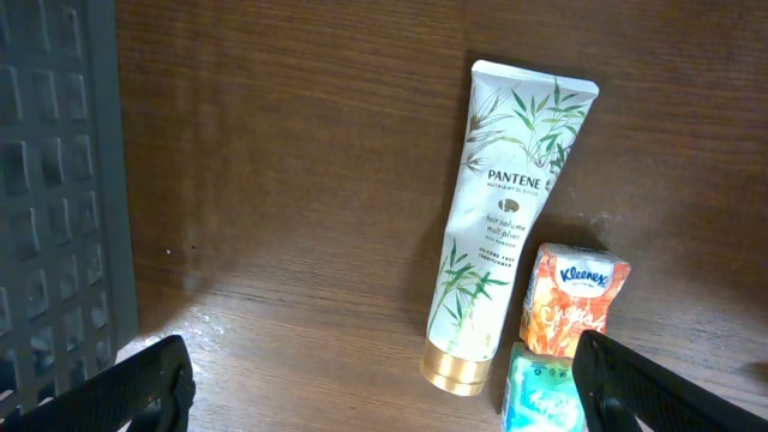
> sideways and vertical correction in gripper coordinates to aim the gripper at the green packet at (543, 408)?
11 centimetres to the right, 17 centimetres down.
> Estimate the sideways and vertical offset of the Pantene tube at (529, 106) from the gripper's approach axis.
9 centimetres to the right, 3 centimetres up.
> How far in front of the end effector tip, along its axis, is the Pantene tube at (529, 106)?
About 17 centimetres.
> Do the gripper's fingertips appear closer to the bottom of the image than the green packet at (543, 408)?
No.
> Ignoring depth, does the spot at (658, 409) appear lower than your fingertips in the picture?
Yes.
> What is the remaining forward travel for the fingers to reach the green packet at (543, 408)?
About 12 centimetres.
